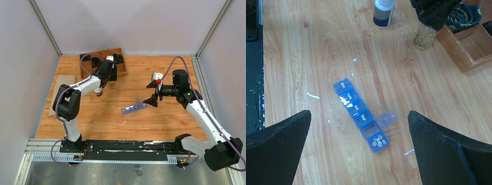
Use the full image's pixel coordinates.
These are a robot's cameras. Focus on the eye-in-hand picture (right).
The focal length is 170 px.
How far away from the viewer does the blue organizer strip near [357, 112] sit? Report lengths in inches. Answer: Maybe 13.8 in.
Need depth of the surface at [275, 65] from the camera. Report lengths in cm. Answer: Roughly 40.4 cm.
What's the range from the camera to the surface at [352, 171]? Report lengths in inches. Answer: Somewhere near 13.1 in.
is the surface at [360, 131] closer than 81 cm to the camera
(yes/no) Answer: yes
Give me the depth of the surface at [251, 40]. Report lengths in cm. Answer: Approximately 41.8 cm.
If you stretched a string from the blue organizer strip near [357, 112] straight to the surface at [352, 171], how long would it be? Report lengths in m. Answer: Approximately 0.120 m.
